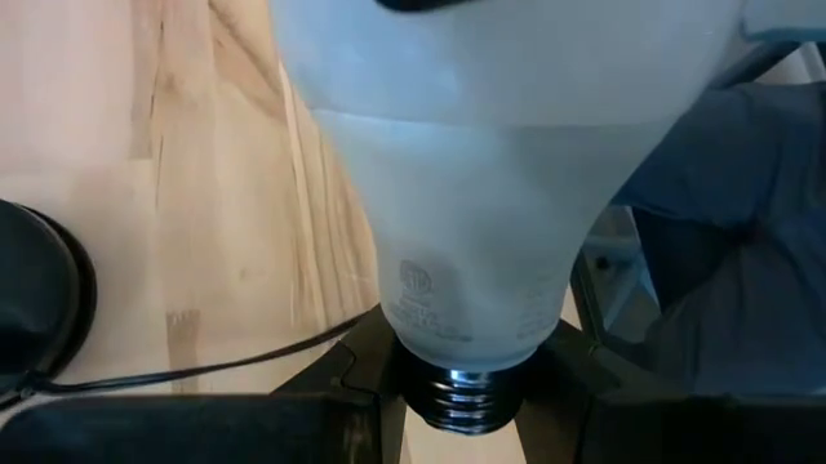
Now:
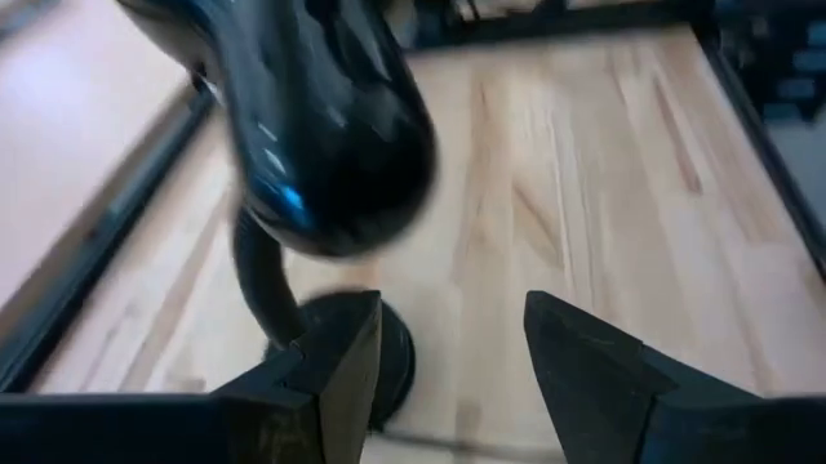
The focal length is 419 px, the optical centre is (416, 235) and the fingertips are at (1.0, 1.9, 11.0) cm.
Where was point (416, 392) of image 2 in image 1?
[100, 323]
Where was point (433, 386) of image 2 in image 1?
[125, 309]
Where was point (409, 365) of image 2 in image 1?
[84, 289]
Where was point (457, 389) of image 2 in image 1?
[163, 302]
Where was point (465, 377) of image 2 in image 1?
[171, 282]
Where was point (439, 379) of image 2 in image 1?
[133, 298]
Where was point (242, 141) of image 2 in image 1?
out of view
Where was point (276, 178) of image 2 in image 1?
out of view
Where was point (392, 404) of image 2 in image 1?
[63, 346]
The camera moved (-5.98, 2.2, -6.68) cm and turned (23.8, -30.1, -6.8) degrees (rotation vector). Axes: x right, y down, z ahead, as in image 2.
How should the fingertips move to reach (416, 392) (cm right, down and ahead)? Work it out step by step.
Same point in image 1: (100, 323)
Lens distortion: small
Without the rotation = (100, 323) rotated by (-23.8, 30.1, 6.8) degrees = (327, 465)
Parallax in x = 327 - 416 = -89 px
Pixels from centre = 327 - 416 = -89 px
Depth = (focal length * move right - pixels from centre * move ahead) / parallax = (419 * (-5.98) - (-89) * (-6.68)) / (-89) = (-2505.62 - 594.52) / (-89) = -3100.14 / (-89) = 34.8 cm
Right of the camera = (x - centre x) * depth / focal length = (416 - 416) * 34.8 / 419 = 0.0 cm
Down from the camera = (y - centre y) * depth / focal length = (392 - 235) * 34.8 / 419 = 13.0 cm
Offset = (right, down, depth) - fingertips = (0.0, 13.0, 34.8) - (1.0, 1.9, 11.0) = (-1.0, 11.1, 23.8) cm
Would the fingertips close on that exact spot? no
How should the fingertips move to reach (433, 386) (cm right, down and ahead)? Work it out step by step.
Same point in image 1: (125, 309)
Lens distortion: small
Without the rotation = (125, 309) rotated by (-23.8, 30.1, 6.8) degrees = (348, 458)
Parallax in x = 348 - 433 = -85 px
Pixels from centre = 348 - 416 = -68 px
Depth = (focal length * move right - pixels from centre * move ahead) / parallax = (419 * (-5.98) - (-68) * (-6.68)) / (-85) = (-2505.62 - 454.24) / (-85) = -2959.86 / (-85) = 34.8 cm
Right of the camera = (x - centre x) * depth / focal length = (433 - 416) * 34.8 / 419 = 1.4 cm
Down from the camera = (y - centre y) * depth / focal length = (386 - 235) * 34.8 / 419 = 12.5 cm
Offset = (right, down, depth) - fingertips = (1.4, 12.5, 34.8) - (1.0, 1.9, 11.0) = (0.4, 10.6, 23.8) cm
Would the fingertips close on that exact spot? no
